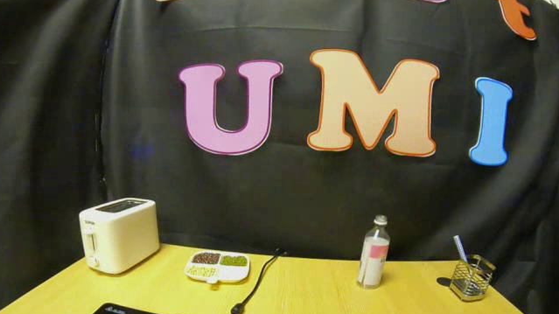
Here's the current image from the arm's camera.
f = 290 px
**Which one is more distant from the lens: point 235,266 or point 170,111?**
point 170,111

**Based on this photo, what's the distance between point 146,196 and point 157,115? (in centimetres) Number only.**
30.2

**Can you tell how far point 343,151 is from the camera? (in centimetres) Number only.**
74.1

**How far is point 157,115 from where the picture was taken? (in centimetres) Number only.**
82.7

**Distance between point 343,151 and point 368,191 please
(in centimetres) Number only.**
14.4

